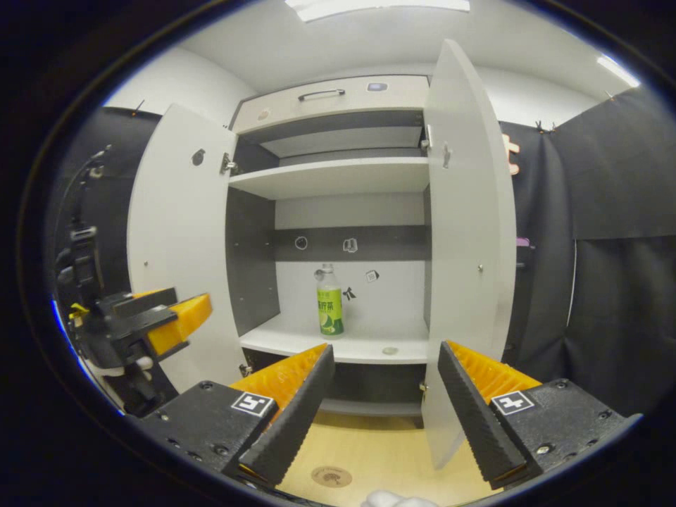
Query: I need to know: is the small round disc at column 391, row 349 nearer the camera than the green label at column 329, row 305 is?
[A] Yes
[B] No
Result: [A] Yes
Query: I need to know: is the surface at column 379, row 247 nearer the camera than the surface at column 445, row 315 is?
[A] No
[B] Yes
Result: [A] No
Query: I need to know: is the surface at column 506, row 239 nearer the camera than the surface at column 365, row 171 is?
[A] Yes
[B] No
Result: [A] Yes
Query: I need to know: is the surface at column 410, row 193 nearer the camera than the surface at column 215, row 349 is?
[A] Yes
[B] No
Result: [B] No
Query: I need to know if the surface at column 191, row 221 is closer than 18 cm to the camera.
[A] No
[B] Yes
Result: [A] No
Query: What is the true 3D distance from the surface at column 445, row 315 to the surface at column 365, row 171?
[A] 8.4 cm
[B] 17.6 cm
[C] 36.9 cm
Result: [C] 36.9 cm
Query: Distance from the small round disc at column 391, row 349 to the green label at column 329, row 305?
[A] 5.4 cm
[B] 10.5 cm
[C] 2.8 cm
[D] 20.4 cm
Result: [D] 20.4 cm
